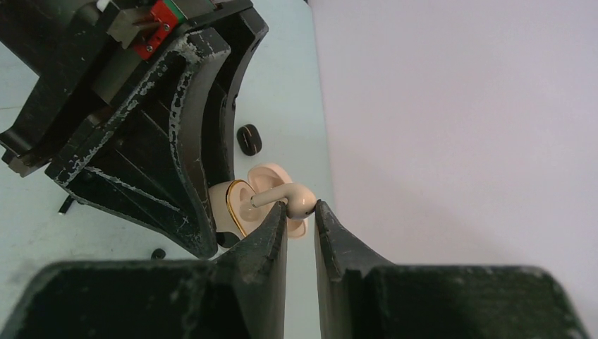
Looking at this photo, what's the depth of the point at (570, 276)? Answer in a sentence.

The depth is 550mm.

Given the point at (242, 244) and the point at (568, 225), return the one closer to the camera. Answer in a sentence.

The point at (242, 244) is closer.

quick check: the point at (114, 174) or the point at (281, 69) closer to cam? Tell me briefly.

The point at (114, 174), by the look of it.

Is it the point at (523, 164) or the point at (202, 53) that's farther from the camera? Answer in a sentence.

The point at (523, 164) is deeper.

What distance separates the point at (523, 164) from the point at (281, 69)? Tell me briefly.

Close to 533mm.

What's the length of the vector from the point at (570, 276) to the point at (202, 53)? Tell me briefly.

~733mm

distance from the point at (114, 174) to the point at (242, 244)? Tell me briefly.

Somewhere around 82mm.

